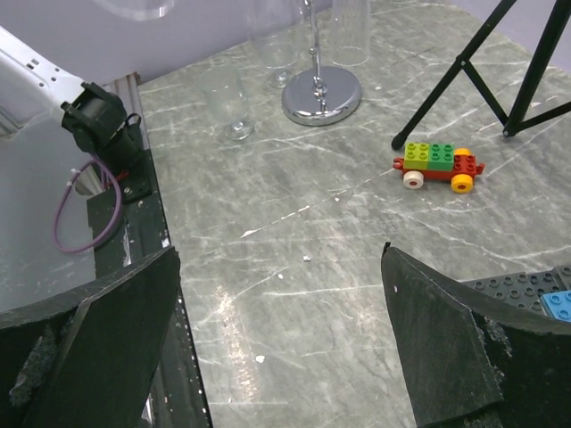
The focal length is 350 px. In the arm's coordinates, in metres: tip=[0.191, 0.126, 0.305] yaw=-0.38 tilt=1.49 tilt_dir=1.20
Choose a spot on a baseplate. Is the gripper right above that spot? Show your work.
Baseplate: pixel (520, 289)
Going straight down, the gripper lands at: (333, 380)
Gap right in the picture: about 0.215 m
Gap up in the picture: about 0.084 m
Picture right, in the arm's axes = (cos(yaw), sin(yaw)) = (cos(-0.38), sin(-0.38)) = (0.929, -0.371)
Picture up, in the arm's axes = (-sin(yaw), cos(yaw)) = (0.371, 0.929)
Move = gap right * picture right + gap up * picture up = 0.215 * (0.929, -0.371) + 0.084 * (0.371, 0.929) = (0.231, -0.002) m
Target = tip + move = (0.191, 0.126) + (0.231, -0.002) = (0.422, 0.124) m
Distance to move = sqrt(0.231^2 + (-0.002)^2) = 0.231 m
Lined up (within 0.02 m)? 0.231 >= 0.02, so no
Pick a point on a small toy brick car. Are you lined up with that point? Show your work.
Small toy brick car: pixel (425, 160)
Going straight down, the gripper lands at: (333, 380)
Gap right in the picture: about 0.144 m
Gap up in the picture: about 0.260 m
Picture right, in the arm's axes = (cos(yaw), sin(yaw)) = (cos(-0.38), sin(-0.38)) = (0.929, -0.371)
Picture up, in the arm's axes = (-sin(yaw), cos(yaw)) = (0.371, 0.929)
Move = gap right * picture right + gap up * picture up = 0.144 * (0.929, -0.371) + 0.260 * (0.371, 0.929) = (0.230, 0.188) m
Target = tip + move = (0.191, 0.126) + (0.230, 0.188) = (0.421, 0.314) m
Distance to move = sqrt(0.230^2 + 0.188^2) = 0.297 m
Lined up (within 0.02 m)? 0.297 >= 0.02, so no
